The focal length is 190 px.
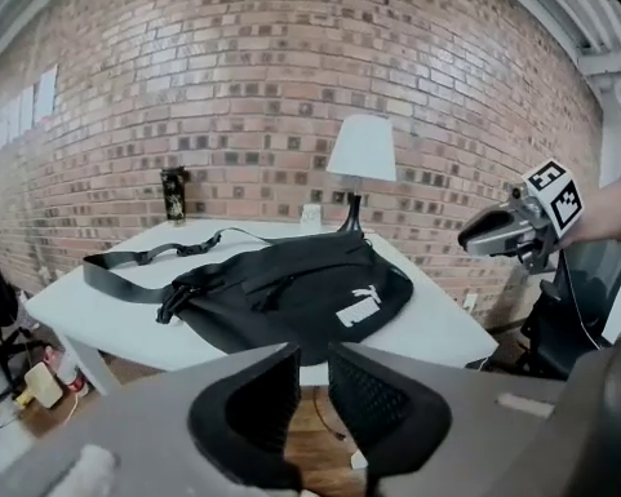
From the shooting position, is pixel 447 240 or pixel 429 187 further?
pixel 447 240

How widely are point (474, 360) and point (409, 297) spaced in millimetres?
140

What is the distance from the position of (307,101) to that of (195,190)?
52.4 cm

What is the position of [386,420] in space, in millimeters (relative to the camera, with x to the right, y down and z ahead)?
(29, 65, 56)

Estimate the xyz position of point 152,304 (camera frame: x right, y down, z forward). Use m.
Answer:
(-0.240, 0.084, 0.243)

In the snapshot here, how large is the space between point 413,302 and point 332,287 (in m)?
0.165

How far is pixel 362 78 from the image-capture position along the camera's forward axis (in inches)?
21.80

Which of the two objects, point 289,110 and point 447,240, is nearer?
point 289,110

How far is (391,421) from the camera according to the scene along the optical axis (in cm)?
5.4

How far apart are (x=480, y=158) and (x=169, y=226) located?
1317 millimetres

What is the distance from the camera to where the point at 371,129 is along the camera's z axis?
1.554ft

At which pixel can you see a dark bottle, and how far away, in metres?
(173, 195), 0.586 metres

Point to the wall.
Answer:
[280,54]

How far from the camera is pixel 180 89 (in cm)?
51.7

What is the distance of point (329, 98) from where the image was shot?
0.581 m

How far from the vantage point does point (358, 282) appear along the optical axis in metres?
0.294

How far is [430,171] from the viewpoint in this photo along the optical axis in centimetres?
69.4

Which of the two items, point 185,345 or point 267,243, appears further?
point 267,243

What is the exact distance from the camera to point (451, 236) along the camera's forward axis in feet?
2.649
